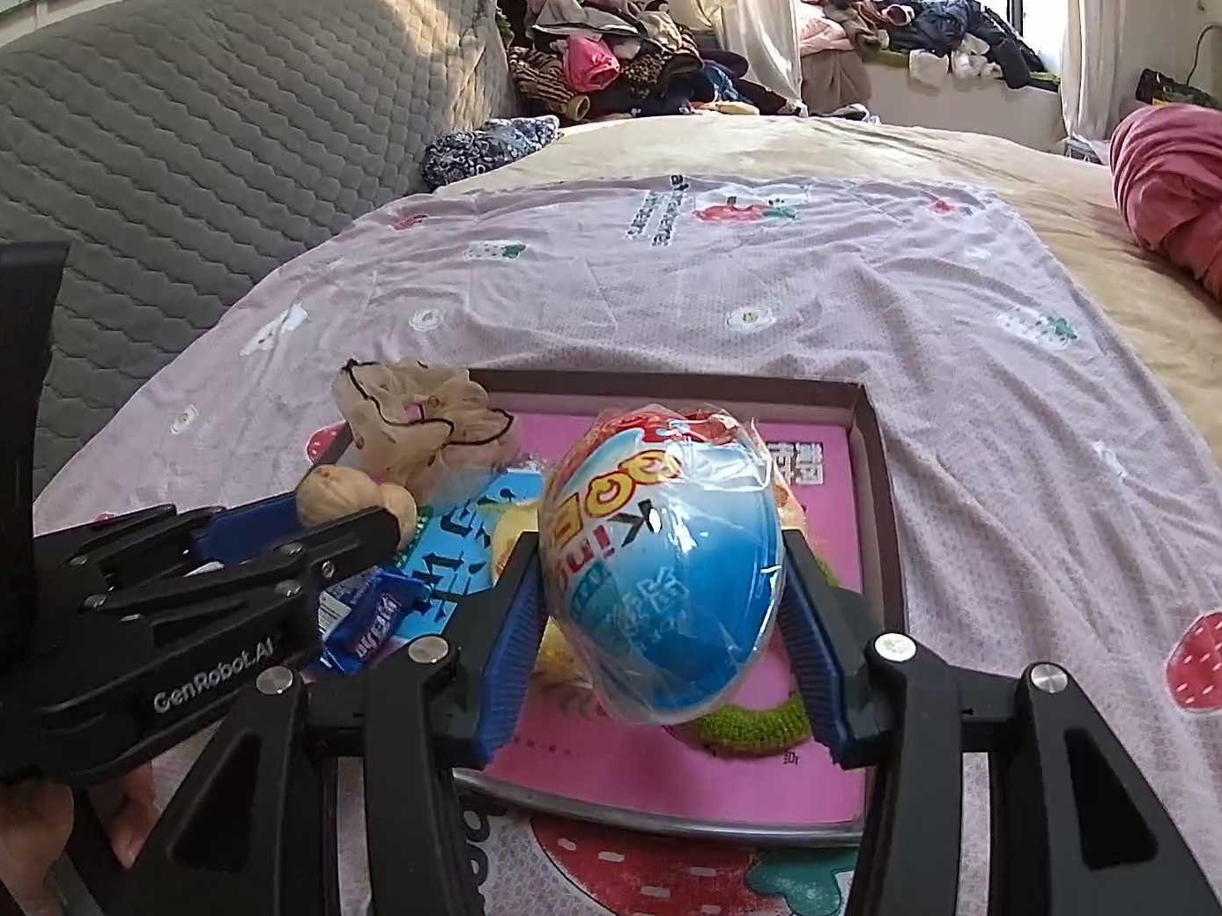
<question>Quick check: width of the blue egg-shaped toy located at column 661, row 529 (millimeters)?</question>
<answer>roughly 43 millimeters</answer>
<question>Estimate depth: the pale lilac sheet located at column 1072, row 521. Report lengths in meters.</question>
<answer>0.217 meters from the camera.</answer>
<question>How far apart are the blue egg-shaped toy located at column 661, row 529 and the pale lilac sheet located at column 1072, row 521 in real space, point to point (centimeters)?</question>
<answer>Close to 25.3 centimeters.</answer>
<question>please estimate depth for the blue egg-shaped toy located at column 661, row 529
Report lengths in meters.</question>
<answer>Its depth is about 0.086 meters.</answer>
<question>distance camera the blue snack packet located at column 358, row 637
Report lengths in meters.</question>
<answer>Close to 0.190 meters.</answer>
